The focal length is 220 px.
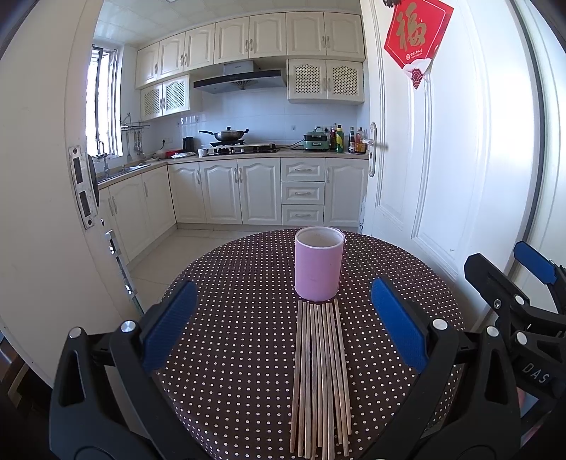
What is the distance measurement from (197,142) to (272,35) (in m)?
1.46

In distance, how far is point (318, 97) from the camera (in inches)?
71.30

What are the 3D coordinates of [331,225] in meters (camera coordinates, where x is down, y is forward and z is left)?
(0.057, 2.001, -0.427)

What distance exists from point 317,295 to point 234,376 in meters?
0.16

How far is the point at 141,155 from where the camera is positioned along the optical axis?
6.943ft

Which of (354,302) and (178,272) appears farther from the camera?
(178,272)

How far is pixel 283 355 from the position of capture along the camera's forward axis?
236 millimetres

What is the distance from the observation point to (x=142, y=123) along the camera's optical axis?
6.729ft

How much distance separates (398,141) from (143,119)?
8.713 feet

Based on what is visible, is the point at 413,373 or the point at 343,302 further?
the point at 343,302

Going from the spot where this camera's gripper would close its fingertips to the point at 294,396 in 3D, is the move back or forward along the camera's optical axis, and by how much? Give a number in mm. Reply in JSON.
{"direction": "forward", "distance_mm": 46}

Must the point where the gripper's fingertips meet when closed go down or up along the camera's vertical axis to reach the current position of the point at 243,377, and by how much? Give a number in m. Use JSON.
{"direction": "down", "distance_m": 0.149}

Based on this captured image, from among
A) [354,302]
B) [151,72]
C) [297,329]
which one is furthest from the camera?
[151,72]

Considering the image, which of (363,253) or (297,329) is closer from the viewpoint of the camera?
(297,329)

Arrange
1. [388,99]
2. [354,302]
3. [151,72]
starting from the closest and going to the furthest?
1. [354,302]
2. [388,99]
3. [151,72]

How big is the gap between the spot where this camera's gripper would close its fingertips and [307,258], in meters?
0.14

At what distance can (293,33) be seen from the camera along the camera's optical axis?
148.8 cm

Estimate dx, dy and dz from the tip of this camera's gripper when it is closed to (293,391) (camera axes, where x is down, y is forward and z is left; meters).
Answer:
(0.151, 0.052, -0.008)

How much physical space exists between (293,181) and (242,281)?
5.155 ft

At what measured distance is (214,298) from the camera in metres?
0.33

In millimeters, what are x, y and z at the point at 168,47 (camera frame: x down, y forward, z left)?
(-1873, 1579, 1277)

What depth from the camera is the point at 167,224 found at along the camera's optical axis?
200.2cm

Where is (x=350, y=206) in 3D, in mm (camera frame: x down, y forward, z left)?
(-116, 1904, -574)

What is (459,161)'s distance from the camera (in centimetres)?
38.1

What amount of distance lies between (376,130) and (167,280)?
1.62 metres

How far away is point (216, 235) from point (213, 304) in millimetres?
1850

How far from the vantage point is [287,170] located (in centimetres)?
184.8
